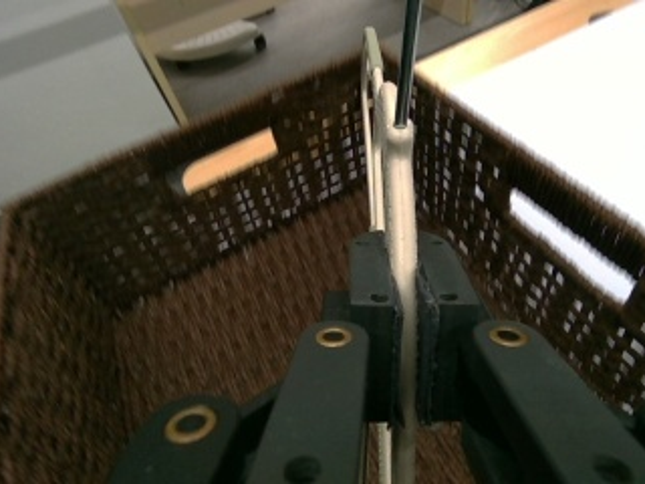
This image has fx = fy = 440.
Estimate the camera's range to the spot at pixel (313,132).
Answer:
Around 33.0 centimetres.
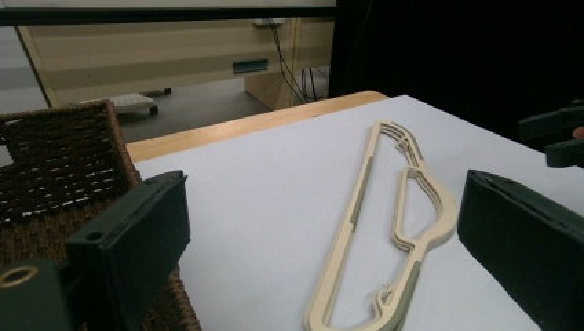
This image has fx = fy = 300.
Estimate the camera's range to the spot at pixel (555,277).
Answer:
Around 6.3 centimetres.
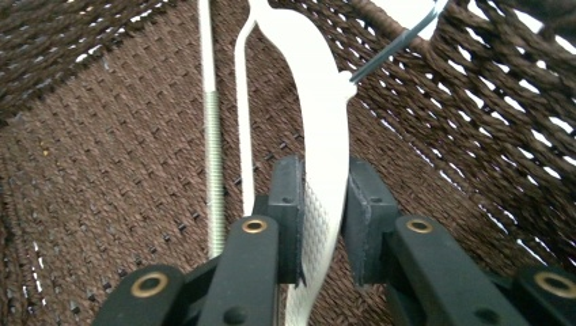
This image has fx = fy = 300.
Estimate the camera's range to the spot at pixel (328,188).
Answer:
Around 8.6 centimetres.
